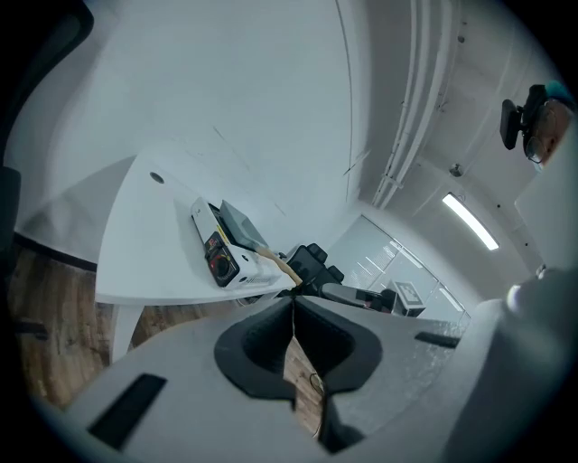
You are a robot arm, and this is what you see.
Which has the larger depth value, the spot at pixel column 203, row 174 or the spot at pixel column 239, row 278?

The spot at pixel column 203, row 174 sits farther back.

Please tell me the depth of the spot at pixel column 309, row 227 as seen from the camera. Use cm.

The depth is 195.3 centimetres.

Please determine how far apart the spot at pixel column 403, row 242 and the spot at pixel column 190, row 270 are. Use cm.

About 320.1 centimetres.

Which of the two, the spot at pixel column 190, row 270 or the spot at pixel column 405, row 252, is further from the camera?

I think the spot at pixel column 405, row 252.

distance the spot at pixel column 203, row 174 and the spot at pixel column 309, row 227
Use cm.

Looks like 154.6 centimetres.

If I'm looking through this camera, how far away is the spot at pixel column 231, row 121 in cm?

I'd say 51.6 centimetres.

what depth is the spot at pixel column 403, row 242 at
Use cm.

227.6 centimetres from the camera.

